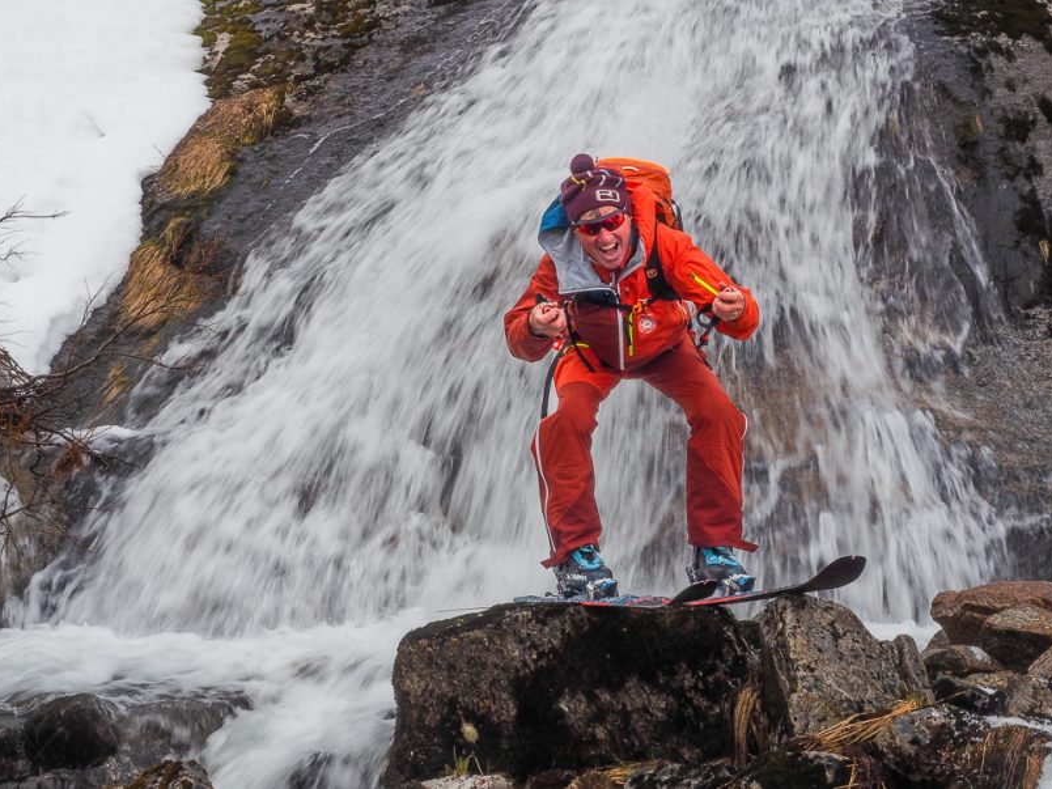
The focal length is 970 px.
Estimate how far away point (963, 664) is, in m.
4.516
